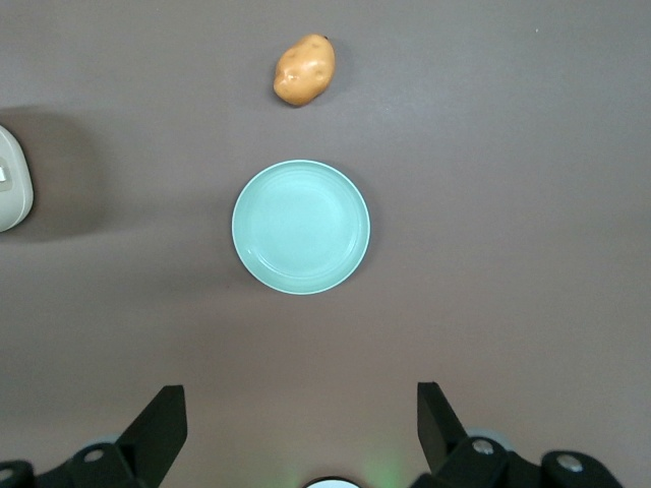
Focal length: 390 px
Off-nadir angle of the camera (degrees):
14 degrees
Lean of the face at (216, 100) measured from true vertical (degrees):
90 degrees
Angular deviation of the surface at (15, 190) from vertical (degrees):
2 degrees
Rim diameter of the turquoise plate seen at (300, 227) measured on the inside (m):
0.18 m
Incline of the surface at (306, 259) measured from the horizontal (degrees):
2 degrees
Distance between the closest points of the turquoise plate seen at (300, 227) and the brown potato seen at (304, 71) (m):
0.07 m
